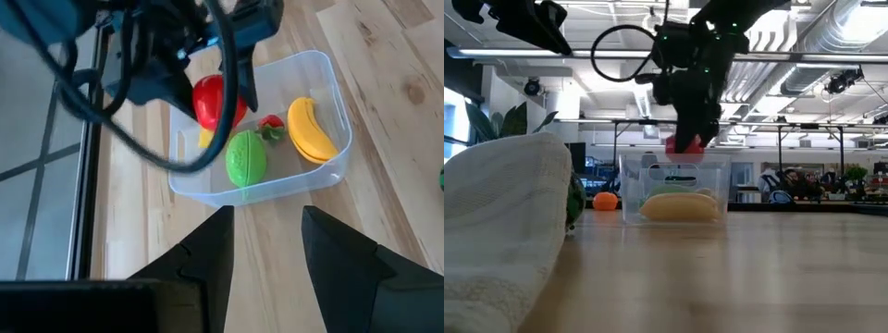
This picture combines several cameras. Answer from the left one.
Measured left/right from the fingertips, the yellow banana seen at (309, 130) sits 60mm right.
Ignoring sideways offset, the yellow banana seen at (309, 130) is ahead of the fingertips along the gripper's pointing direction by 236mm.
